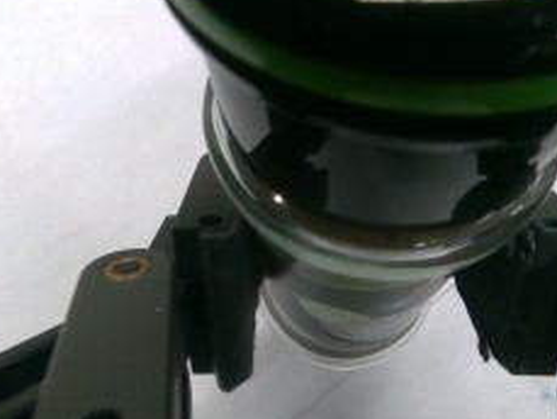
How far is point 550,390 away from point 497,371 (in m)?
0.017

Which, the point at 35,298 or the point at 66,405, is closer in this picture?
the point at 66,405

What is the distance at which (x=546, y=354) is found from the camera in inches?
3.32

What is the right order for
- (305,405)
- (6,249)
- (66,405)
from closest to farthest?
(66,405)
(305,405)
(6,249)

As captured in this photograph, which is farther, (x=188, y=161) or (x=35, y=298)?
(x=188, y=161)

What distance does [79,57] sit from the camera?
8.12 inches

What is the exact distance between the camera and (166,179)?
0.183m

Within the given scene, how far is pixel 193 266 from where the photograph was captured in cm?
8.5

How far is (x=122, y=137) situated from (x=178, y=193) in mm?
30

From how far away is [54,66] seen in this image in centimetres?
20.4

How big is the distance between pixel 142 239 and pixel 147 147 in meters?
0.035

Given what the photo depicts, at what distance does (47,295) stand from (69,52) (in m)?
0.096

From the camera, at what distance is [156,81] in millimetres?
201

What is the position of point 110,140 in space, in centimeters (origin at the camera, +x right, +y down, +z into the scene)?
(-5.8, -2.4, 19.0)

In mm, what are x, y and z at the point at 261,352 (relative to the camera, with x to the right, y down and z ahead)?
(-5, 42, 155)

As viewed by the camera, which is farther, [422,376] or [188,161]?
[188,161]

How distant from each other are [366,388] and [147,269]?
0.095 m

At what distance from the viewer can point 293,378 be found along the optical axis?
0.152m

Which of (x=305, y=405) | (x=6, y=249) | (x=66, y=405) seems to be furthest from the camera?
(x=6, y=249)

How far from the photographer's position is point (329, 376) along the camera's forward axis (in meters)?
0.152

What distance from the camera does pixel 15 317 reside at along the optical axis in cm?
16.0

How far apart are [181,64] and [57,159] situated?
0.057m

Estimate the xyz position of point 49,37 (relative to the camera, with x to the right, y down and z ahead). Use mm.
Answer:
(-86, -65, 210)
